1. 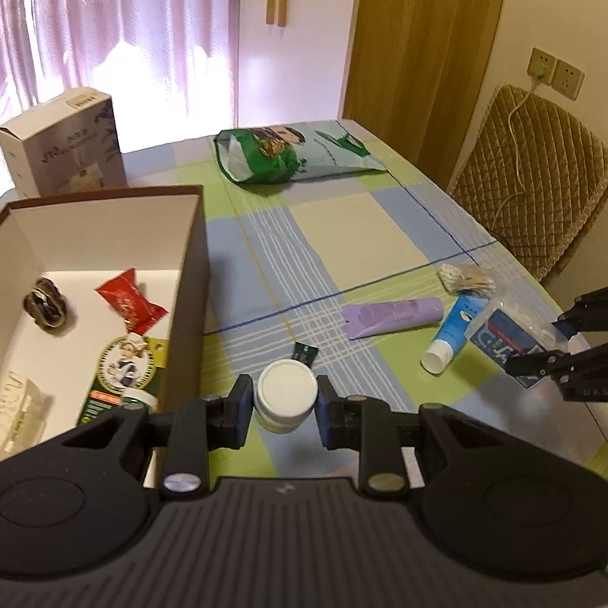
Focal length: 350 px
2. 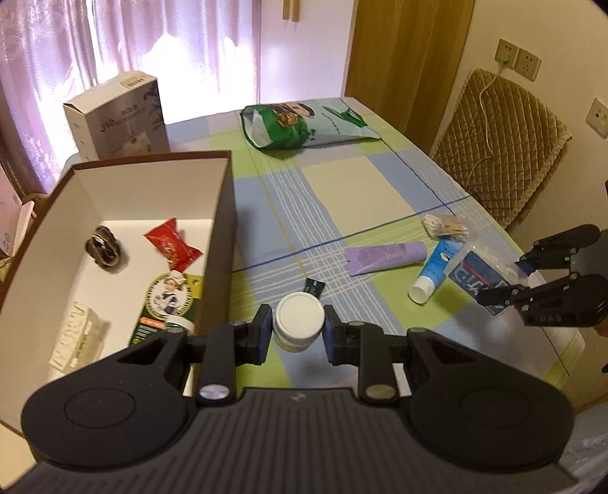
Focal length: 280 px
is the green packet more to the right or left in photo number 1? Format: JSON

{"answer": "left"}

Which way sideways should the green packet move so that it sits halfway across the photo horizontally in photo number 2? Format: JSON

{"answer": "right"}

